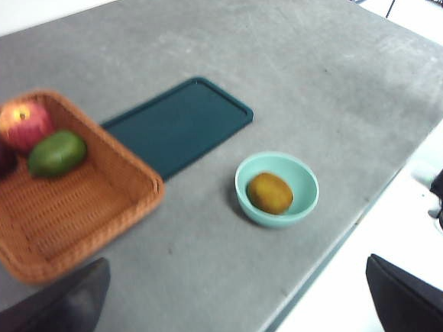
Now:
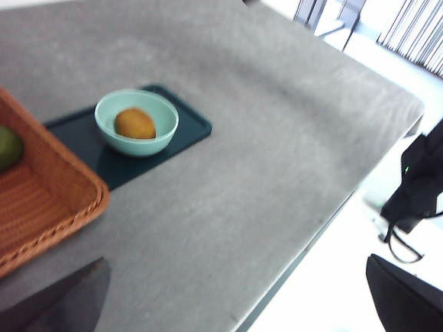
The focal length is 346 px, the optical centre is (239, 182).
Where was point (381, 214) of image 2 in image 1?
[431, 190]
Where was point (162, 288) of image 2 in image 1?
[216, 268]
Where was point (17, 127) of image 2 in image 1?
[80, 130]
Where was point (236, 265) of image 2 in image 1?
[284, 246]
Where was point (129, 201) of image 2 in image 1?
[181, 190]
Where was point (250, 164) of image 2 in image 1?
[292, 147]
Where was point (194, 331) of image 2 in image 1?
[248, 306]
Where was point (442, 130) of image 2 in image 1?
out of view
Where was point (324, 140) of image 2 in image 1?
[368, 116]
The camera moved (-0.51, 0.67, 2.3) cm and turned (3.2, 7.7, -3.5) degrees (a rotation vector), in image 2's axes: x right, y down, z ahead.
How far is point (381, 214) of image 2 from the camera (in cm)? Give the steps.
Match in image 1: (431, 190)
Lens distortion: small
With the camera's turn undone = (431, 190) rotated by (-3.2, -7.7, 3.5) degrees = (373, 218)
Parallax in x = 373 - 381 = -8 px, too small to triangulate
Estimated depth ≈ 58.7 cm
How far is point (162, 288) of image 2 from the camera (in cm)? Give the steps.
Match in image 1: (216, 268)
Lens distortion: small
With the camera's turn undone = (216, 268) rotated by (-3.2, -7.7, 3.5) degrees = (162, 288)
Parallax in x = 162 - 162 = 0 px, too small to triangulate
Estimated depth ≈ 41.5 cm
